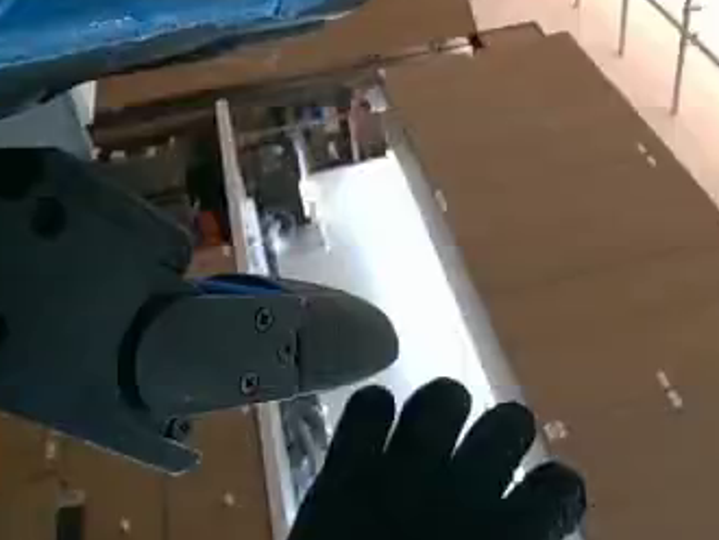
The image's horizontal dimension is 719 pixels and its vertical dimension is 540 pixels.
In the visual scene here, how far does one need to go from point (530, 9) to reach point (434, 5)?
0.611 m

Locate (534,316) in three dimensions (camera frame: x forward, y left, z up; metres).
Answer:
(2.547, -0.520, -0.135)

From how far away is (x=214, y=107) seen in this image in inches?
137.26

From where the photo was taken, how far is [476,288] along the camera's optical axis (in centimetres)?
265.8

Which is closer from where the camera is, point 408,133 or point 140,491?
point 140,491

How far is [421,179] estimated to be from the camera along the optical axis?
10.231ft

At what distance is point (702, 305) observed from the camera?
247.2 centimetres

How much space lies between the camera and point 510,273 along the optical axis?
2682 mm

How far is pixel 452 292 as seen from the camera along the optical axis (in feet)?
9.289

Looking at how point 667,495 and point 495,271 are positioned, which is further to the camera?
point 495,271

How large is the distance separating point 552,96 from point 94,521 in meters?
2.222

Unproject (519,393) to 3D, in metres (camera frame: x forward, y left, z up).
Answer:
(2.363, -0.437, -0.331)

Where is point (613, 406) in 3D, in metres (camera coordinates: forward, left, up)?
(2.284, -0.671, -0.356)

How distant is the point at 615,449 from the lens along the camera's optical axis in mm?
2195

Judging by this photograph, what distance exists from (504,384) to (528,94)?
139.6 cm

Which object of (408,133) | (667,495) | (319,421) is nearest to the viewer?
(667,495)

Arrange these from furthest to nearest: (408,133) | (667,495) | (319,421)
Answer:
(408,133) > (319,421) > (667,495)

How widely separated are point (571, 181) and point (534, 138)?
28.6 cm

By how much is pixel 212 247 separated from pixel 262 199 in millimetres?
360

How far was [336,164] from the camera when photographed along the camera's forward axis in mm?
3528

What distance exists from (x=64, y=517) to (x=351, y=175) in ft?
5.824

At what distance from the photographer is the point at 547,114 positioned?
3244 mm
